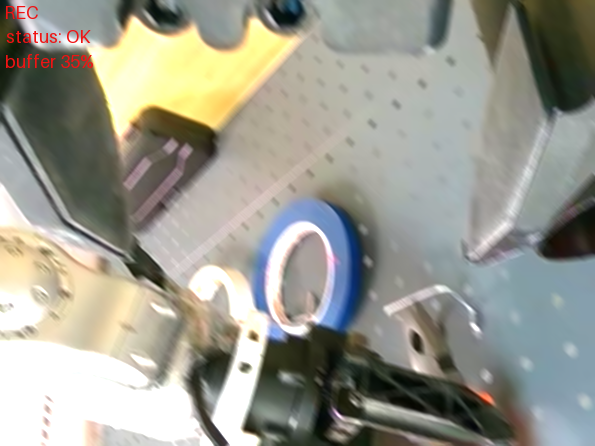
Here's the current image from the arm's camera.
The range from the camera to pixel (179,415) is 0.24 m.
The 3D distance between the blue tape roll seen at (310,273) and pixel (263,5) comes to 0.38 m.
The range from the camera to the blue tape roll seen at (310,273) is 0.43 m.
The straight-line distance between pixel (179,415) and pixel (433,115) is 0.23 m.
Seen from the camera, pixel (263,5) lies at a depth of 0.06 m.
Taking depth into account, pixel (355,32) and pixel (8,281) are 0.20 m apart.
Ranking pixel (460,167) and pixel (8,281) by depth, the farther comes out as pixel (460,167).
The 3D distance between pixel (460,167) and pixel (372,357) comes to 0.14 m.
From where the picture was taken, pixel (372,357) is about 0.25 m away.
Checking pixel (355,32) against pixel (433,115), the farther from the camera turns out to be pixel (433,115).
